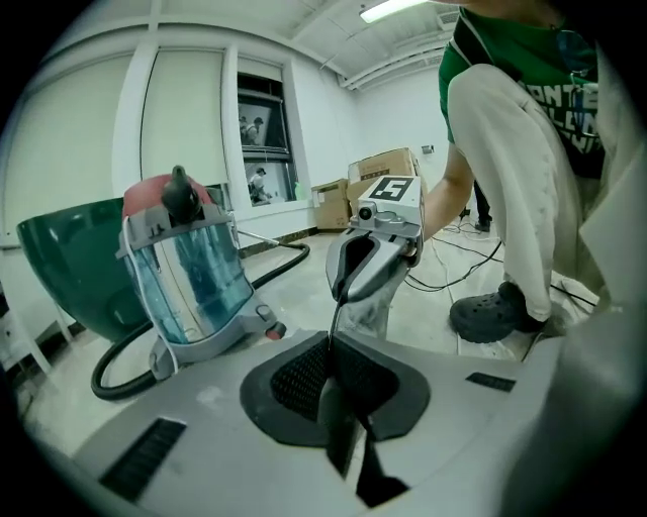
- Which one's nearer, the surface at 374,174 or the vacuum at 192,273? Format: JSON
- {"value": "vacuum at 192,273"}
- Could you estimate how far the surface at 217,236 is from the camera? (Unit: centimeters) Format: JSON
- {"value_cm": 30.5}
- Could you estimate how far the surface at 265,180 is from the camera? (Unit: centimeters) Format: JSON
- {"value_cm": 166.1}
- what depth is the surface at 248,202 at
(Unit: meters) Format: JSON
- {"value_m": 1.285}
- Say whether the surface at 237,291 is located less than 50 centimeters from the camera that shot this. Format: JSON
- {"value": true}
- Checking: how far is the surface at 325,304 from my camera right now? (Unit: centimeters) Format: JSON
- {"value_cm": 49.4}
